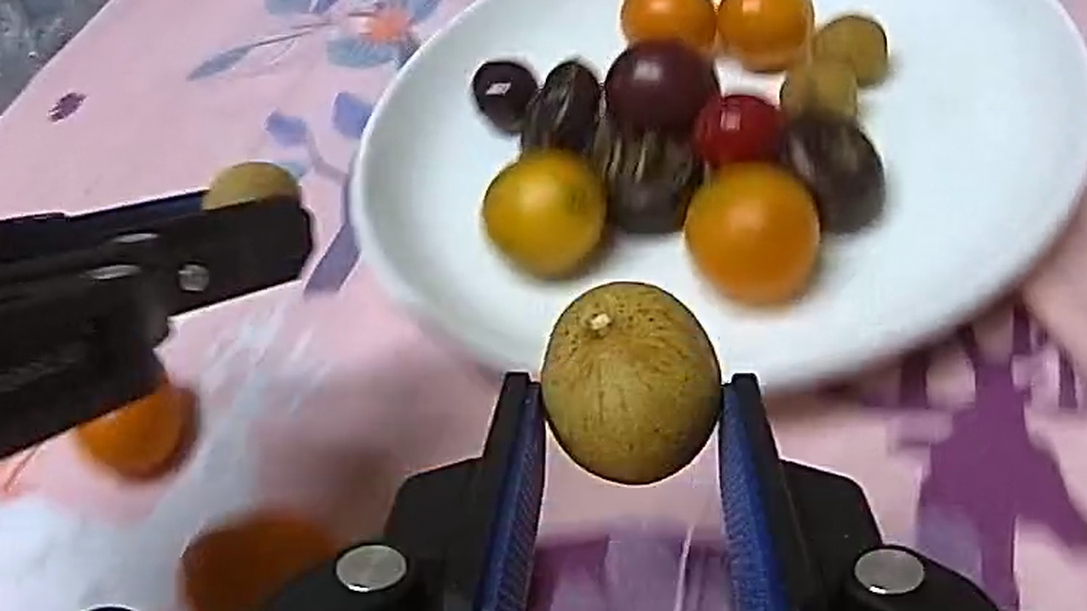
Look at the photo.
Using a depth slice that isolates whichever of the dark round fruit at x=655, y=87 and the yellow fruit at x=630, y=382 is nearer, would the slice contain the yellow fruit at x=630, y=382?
Yes.
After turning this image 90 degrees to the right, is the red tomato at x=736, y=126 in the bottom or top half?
Bottom.
